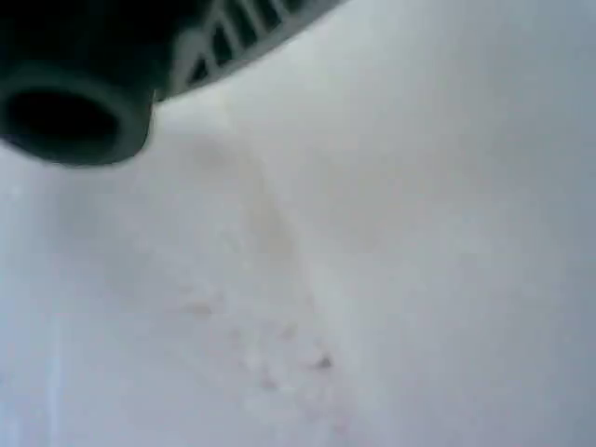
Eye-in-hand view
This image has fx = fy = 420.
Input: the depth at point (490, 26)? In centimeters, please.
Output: 13.5 centimeters
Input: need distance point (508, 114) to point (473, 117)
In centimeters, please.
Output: 1.1 centimeters
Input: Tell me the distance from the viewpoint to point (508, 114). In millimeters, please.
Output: 142 millimeters
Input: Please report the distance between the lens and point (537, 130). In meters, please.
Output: 0.143 meters
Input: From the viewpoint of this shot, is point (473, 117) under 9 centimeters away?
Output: no
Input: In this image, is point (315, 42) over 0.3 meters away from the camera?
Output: no
